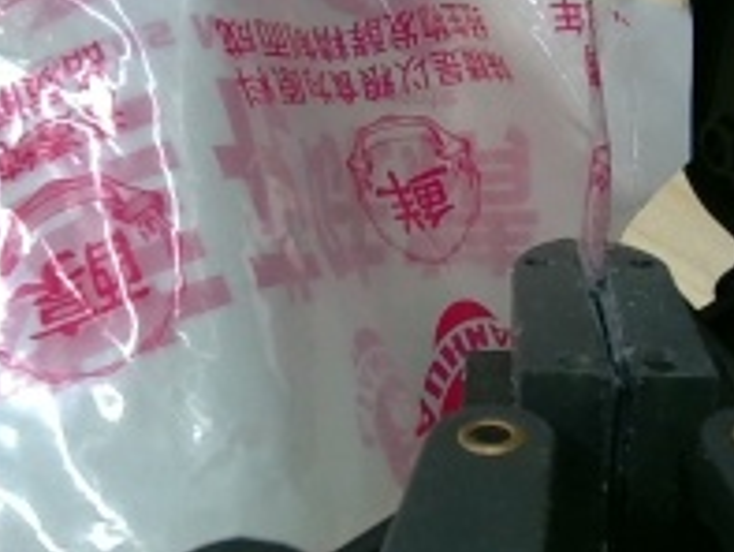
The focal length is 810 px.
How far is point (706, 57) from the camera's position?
0.430ft

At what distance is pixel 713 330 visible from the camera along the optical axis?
135 millimetres

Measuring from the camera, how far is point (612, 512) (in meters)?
0.078

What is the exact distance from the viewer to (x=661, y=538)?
0.075m

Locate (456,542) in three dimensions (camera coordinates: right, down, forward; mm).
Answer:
(6, 19, 58)

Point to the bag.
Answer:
(191, 184)

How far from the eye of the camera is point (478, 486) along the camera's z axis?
64mm

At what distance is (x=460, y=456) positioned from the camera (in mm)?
68

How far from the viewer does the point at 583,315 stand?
8.5 cm

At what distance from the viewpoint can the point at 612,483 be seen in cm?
7.7
